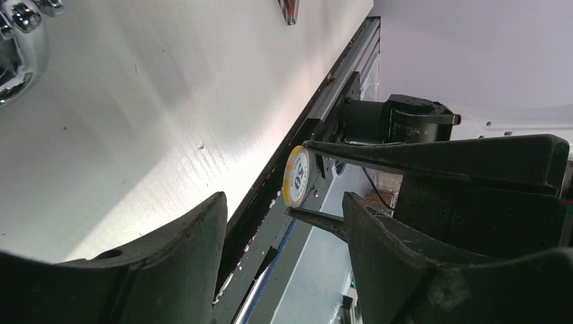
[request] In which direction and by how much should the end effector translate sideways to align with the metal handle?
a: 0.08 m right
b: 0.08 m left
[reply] b
